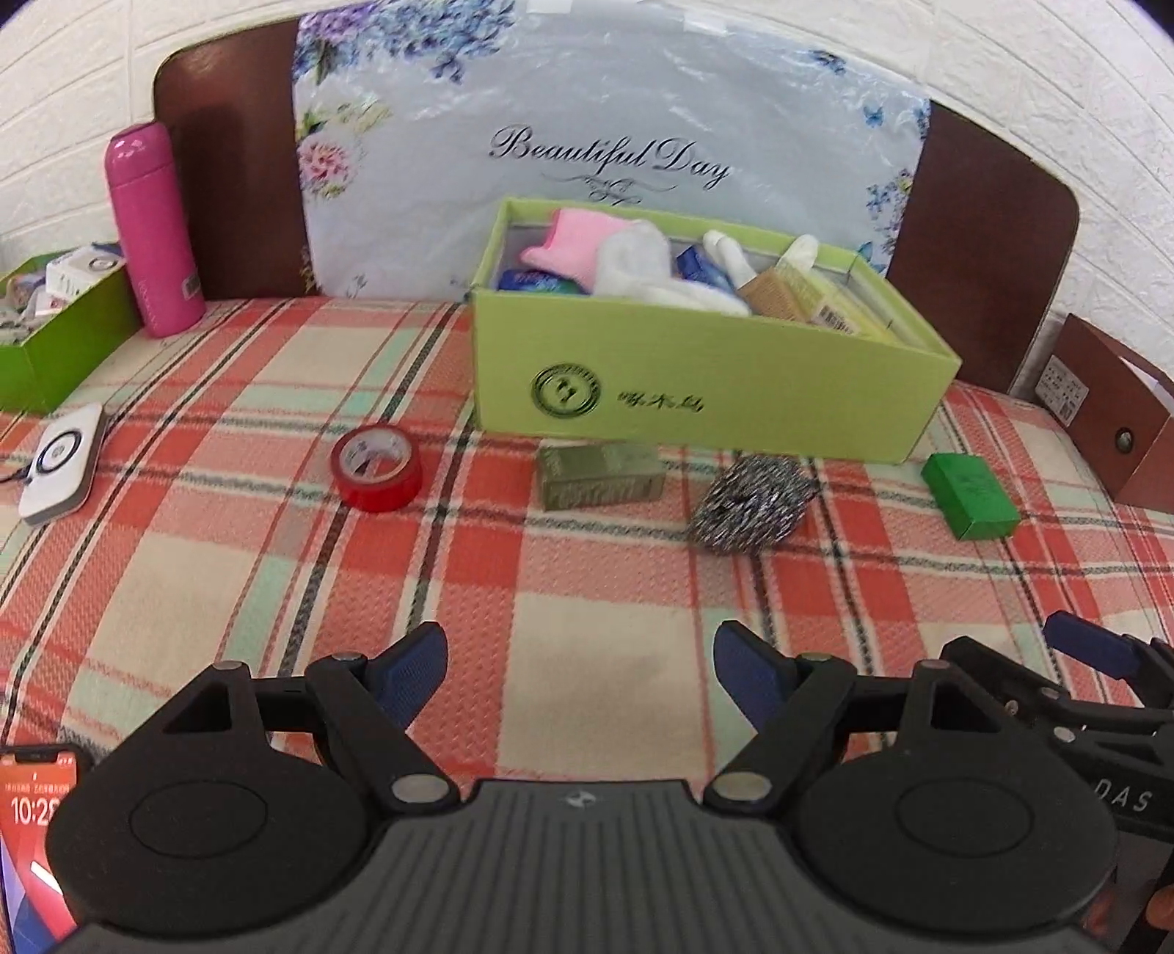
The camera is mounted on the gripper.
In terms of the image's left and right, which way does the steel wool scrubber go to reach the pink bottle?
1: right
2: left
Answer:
2
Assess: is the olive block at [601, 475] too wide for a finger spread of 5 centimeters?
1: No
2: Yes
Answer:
1
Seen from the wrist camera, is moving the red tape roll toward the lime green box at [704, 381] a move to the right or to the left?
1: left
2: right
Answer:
2
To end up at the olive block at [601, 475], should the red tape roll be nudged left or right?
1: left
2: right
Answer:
2
